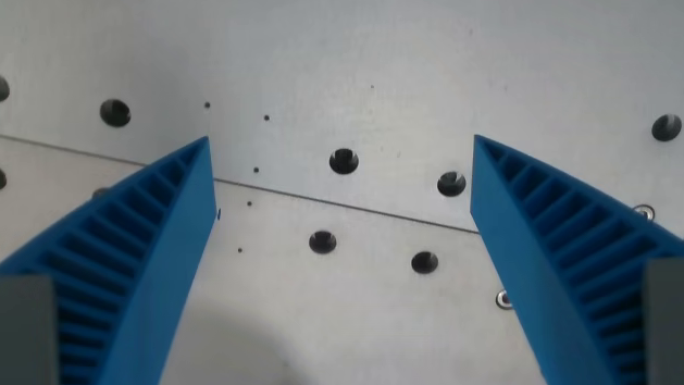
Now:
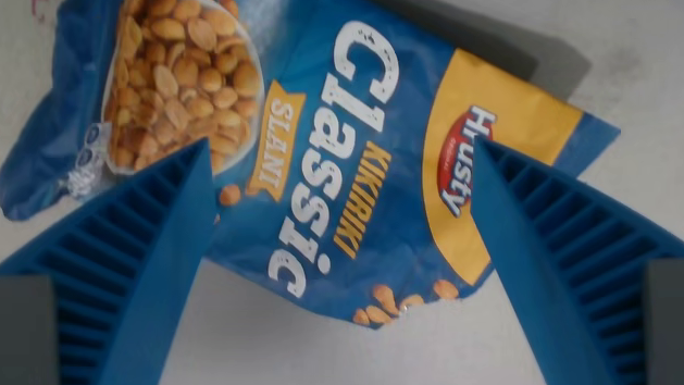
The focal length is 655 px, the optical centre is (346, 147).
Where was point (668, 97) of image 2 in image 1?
out of view
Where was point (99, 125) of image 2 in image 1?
out of view
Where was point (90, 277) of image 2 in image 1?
on the gripper
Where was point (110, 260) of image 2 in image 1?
on the gripper
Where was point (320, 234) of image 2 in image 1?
out of view
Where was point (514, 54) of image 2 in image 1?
out of view
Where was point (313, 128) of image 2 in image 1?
out of view
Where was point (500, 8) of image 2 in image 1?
out of view
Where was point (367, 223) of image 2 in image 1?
out of view
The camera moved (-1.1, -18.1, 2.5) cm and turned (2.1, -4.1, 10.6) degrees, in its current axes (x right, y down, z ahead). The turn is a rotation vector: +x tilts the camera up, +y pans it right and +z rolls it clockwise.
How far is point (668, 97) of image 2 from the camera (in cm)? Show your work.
Match in image 1: out of view, so can't triangulate
Depth by eye ≈ 29.0 cm
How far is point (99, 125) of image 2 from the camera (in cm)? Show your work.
Match in image 1: out of view, so can't triangulate
Depth by eye ≈ 25.1 cm
